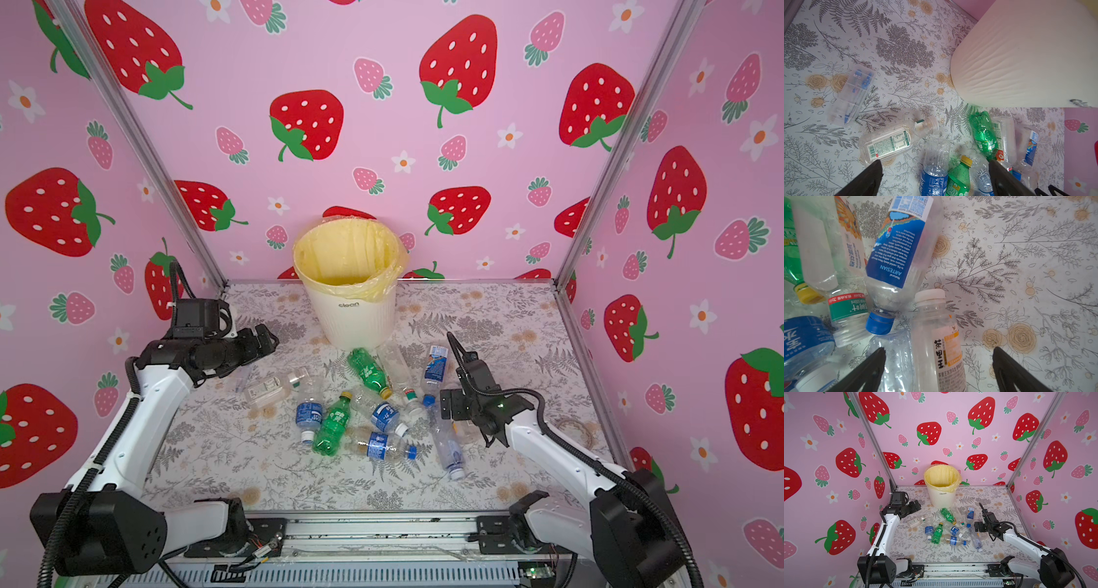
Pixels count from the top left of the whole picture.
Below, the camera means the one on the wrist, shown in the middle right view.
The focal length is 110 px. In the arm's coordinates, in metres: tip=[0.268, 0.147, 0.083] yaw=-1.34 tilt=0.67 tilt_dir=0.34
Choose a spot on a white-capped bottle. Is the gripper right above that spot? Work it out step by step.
White-capped bottle: pixel (933, 331)
Where the gripper would land: (939, 349)
Error right in the image ≈ -0.006 m
Error up in the image ≈ 0.016 m
Image right, in the arm's axes = (cos(yaw), sin(yaw)) = (cos(-1.34), sin(-1.34)) = (0.229, -0.973)
Image up, in the arm's axes = (-sin(yaw), cos(yaw)) = (0.973, 0.229)
Move = error right × image right + error up × image up = -0.006 × (0.229, -0.973) + 0.016 × (0.973, 0.229) = (0.014, 0.010) m
Goal = tip + move = (0.268, 0.147) + (0.014, 0.010) = (0.282, 0.157) m
Length of the move = √(0.014² + 0.010²) = 0.017 m
Lined up (within 0.02 m)? 0.017 < 0.02, so yes
